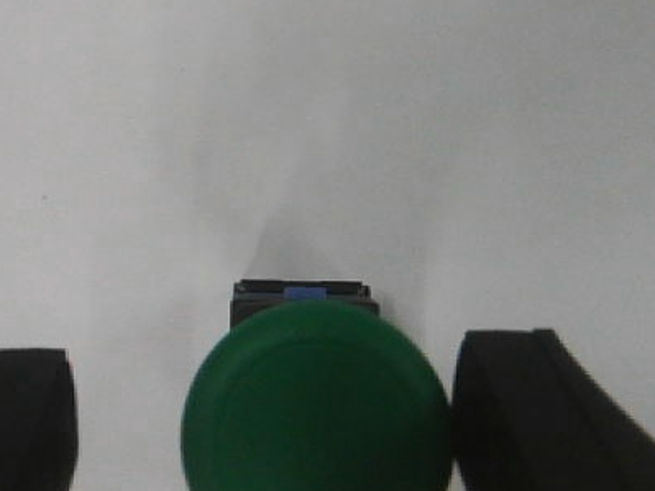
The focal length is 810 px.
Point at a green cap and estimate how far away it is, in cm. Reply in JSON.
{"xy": [317, 455], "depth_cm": 11.3}
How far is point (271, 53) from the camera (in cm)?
20.1
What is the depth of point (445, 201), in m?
0.197
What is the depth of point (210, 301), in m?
0.196
